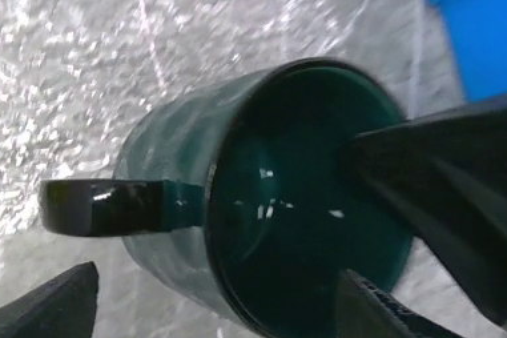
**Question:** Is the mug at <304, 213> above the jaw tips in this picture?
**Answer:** Yes

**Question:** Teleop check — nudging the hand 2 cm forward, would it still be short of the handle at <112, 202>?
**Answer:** No

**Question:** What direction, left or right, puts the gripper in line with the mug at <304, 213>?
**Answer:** right

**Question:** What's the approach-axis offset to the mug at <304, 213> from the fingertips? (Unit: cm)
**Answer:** 5.4

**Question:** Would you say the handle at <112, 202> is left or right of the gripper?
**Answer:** left

